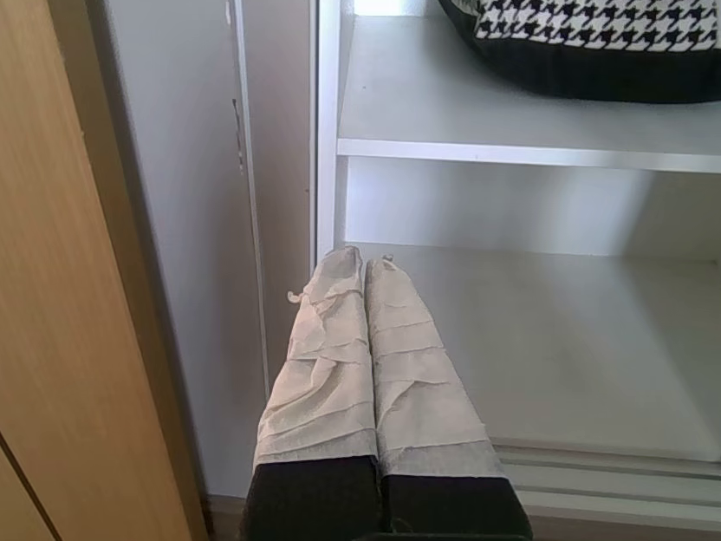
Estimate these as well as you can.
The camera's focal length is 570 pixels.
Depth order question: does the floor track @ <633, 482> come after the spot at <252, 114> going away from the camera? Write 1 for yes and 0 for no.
1
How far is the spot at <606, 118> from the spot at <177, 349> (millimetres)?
507
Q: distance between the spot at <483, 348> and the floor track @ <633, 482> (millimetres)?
276
